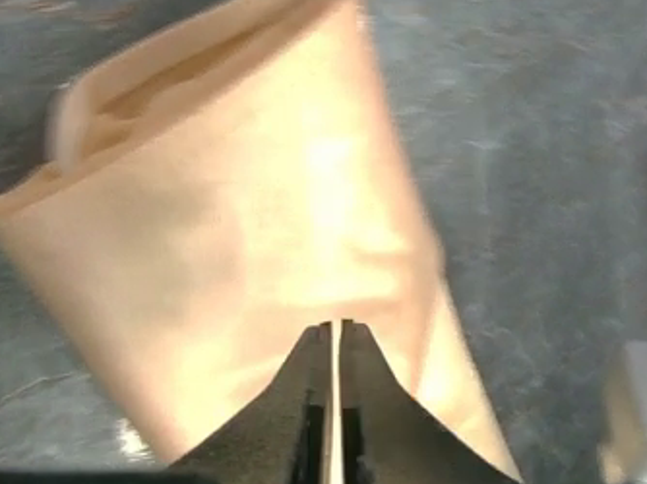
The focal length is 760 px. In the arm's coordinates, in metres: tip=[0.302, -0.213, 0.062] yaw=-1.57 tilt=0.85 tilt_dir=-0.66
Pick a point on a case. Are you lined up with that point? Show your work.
Case: at (239, 208)
Where the gripper would land if lowered vertically: (267, 307)
Gap right in the image ≈ -0.009 m
Gap up in the image ≈ 0.024 m
Image right, in the arm's axes = (cos(yaw), sin(yaw)) = (cos(-1.57), sin(-1.57)) = (0.001, -1.000)
Image up, in the arm's axes = (-sin(yaw), cos(yaw)) = (1.000, 0.001)
Move = gap right * image right + gap up * image up = -0.009 * (0.001, -1.000) + 0.024 * (1.000, 0.001) = (0.024, 0.009) m
New position = tip + move = (0.302, -0.213) + (0.024, 0.009) = (0.326, -0.204) m
Distance to move = sqrt(0.024^2 + 0.009^2) = 0.026 m
Lined up (within 0.02 m)? 0.026 >= 0.02, so no
